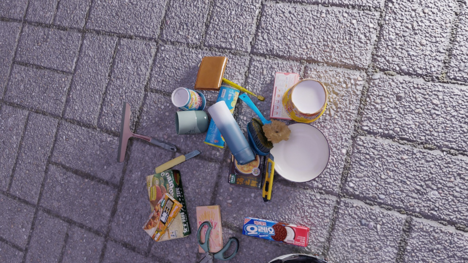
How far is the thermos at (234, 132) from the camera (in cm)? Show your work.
Edge pixels: (214, 104), (248, 162)
Real span across the line of sight ≈ 22.2 cm
Apparent span = √((248 − 214)² + (162 − 104)²) = 67 px
Focal length ≈ 340 px
Distance from the camera = focal length × real span ÷ apparent span = 340 × 22.2 ÷ 67 = 112.7 cm
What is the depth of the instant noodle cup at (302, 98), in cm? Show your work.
Edge pixels: (282, 100), (327, 100)
Real span across the line of sight ≈ 14.0 cm
Apparent span = 327 − 282 = 45 px
Distance from the camera = focal length × real span ÷ apparent span = 340 × 14.0 ÷ 45 = 105.8 cm
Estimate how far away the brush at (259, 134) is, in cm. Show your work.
Edge pixels: (251, 119), (267, 154)
Real span across the line of sight ≈ 12.7 cm
Apparent span = √((267 − 251)² + (154 − 119)²) = 38 px
Distance from the camera = focal length × real span ÷ apparent span = 340 × 12.7 ÷ 38 = 113.6 cm
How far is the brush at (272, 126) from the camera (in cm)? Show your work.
Edge pixels: (244, 93), (278, 143)
Real span across the line of sight ≈ 19.9 cm
Apparent span = √((278 − 244)² + (143 − 93)²) = 60 px
Distance from the camera = focal length × real span ÷ apparent span = 340 × 19.9 ÷ 60 = 112.8 cm
